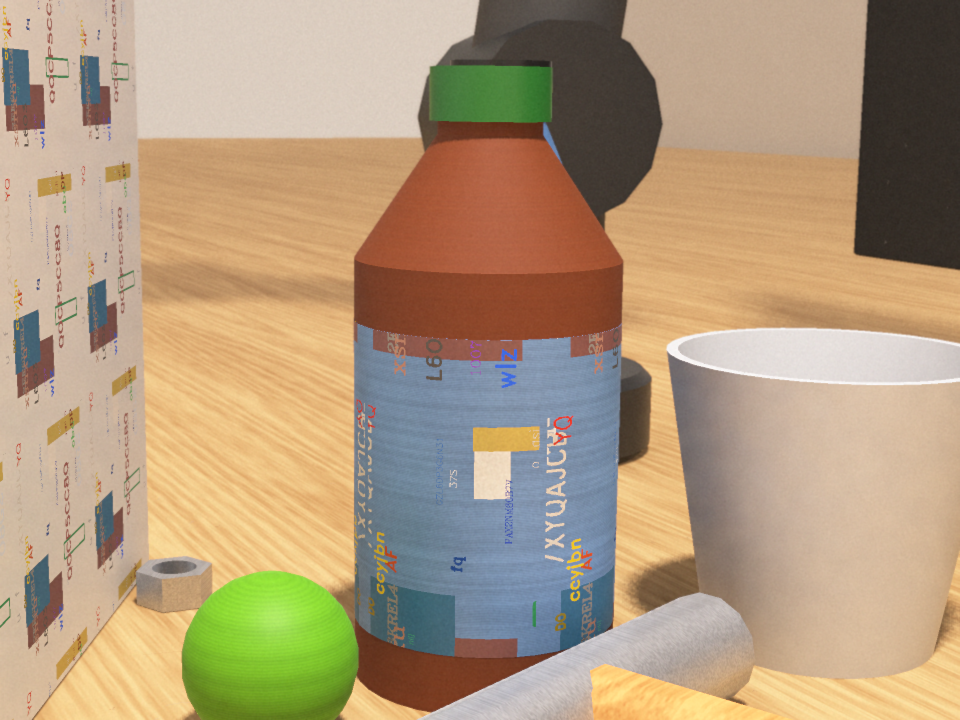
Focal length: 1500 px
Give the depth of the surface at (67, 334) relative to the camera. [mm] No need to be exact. ~377 mm.
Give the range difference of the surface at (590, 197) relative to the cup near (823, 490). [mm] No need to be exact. ~213 mm.
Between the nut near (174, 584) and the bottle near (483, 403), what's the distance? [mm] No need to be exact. ~132 mm.
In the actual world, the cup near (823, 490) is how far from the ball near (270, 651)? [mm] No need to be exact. ~141 mm.
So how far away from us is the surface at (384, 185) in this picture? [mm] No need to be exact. ~2446 mm.
